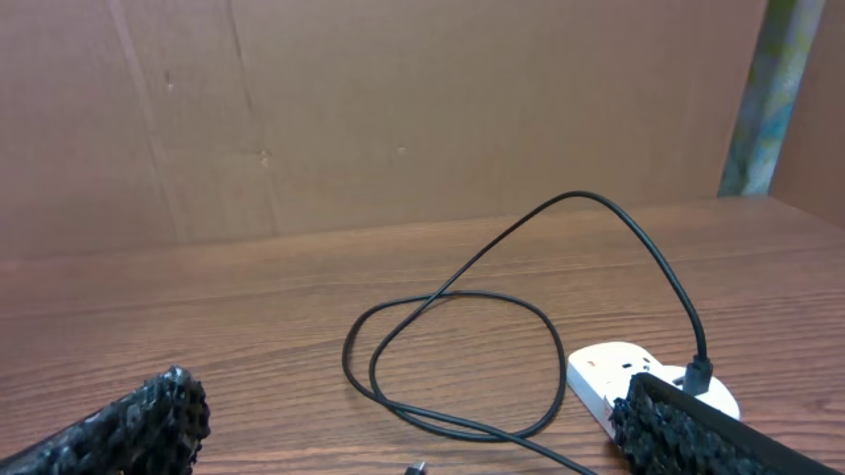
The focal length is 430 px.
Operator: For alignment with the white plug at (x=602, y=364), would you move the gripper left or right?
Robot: I'd say right.
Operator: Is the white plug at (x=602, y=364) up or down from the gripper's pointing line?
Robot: You'd move down.
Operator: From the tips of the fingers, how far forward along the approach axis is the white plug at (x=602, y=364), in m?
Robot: The white plug at (x=602, y=364) is 0.178 meters ahead.
